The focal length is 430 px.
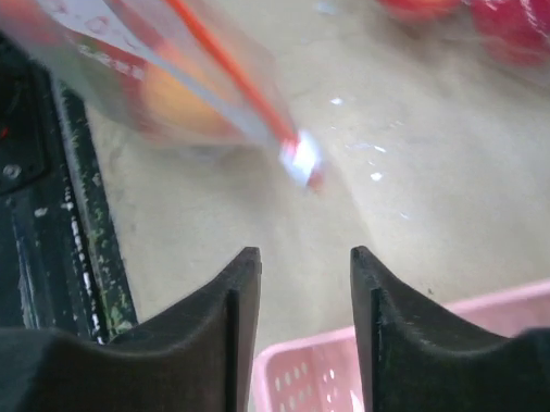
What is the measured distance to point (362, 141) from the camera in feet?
1.083

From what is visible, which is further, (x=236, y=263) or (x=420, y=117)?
(x=420, y=117)

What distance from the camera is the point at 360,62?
0.343 m

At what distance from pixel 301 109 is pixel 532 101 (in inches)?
6.85

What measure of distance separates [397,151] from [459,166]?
0.047m

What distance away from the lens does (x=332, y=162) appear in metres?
0.335

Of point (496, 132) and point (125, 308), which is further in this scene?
point (125, 308)

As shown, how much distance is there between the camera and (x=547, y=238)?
0.274 meters

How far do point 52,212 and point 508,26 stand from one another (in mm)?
406

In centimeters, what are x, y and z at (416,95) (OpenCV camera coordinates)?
(11.0, -8.6, 32.2)

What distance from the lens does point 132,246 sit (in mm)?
384

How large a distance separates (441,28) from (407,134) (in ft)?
0.255

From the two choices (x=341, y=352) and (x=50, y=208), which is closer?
(x=341, y=352)

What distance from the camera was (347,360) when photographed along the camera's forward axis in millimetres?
301

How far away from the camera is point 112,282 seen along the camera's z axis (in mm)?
384

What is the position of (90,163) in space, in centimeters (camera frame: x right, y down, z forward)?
(-17.4, -4.0, 41.7)

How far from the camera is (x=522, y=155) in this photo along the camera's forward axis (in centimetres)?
28.9
